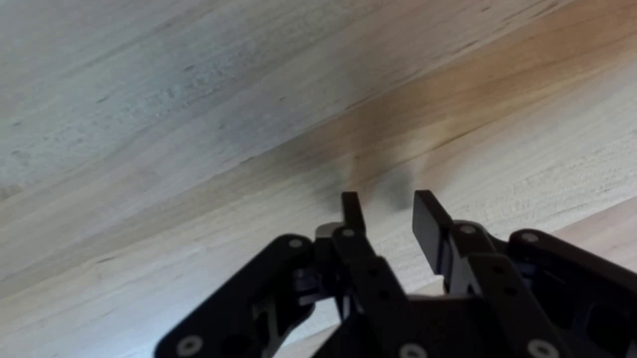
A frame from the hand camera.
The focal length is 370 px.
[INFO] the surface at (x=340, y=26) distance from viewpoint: 14.1 cm
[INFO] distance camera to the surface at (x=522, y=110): 16.4 cm
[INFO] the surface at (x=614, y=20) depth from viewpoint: 15.3 cm
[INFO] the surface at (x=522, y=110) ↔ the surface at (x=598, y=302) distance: 9.3 cm
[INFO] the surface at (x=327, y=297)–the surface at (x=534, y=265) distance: 6.7 cm
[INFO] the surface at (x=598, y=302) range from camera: 9.9 cm
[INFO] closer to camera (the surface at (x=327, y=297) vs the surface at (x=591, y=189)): the surface at (x=327, y=297)
